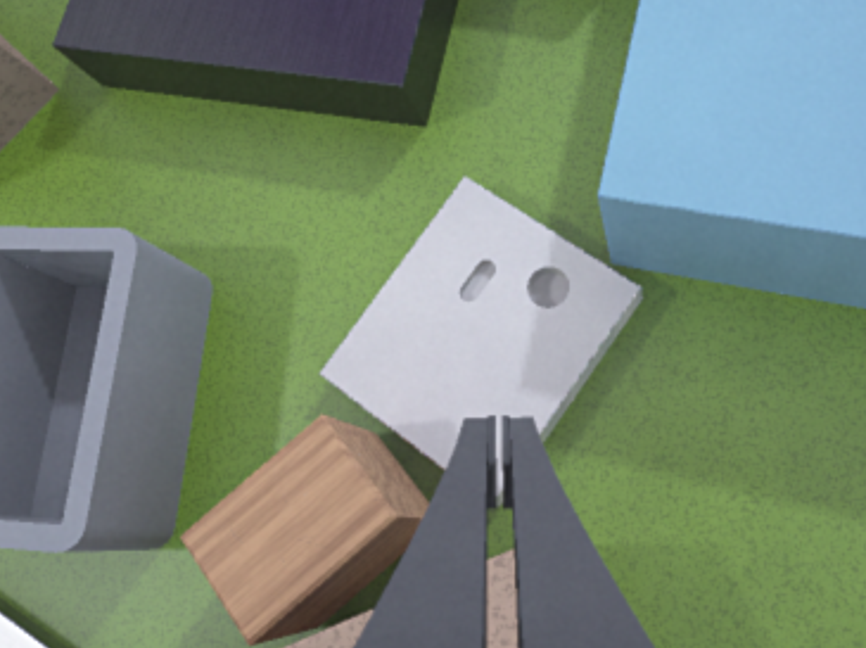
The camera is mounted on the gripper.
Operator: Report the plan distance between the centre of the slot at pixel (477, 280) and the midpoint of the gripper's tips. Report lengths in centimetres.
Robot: 6.8 centimeters.
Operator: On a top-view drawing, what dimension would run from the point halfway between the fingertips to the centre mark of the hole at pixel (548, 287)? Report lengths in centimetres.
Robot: 5.9 centimeters.
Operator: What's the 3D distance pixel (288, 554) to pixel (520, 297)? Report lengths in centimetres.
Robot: 10.4 centimeters.
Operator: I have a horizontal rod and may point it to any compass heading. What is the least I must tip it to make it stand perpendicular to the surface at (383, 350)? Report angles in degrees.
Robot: 90 deg.
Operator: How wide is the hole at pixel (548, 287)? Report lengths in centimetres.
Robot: 1.4 centimeters.
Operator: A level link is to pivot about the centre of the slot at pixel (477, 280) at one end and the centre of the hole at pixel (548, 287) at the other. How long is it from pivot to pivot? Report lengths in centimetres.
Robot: 2.3 centimeters.
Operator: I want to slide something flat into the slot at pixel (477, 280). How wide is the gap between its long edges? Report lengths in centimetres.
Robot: 0.7 centimeters.
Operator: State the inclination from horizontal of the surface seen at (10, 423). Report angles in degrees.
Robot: 90 deg.
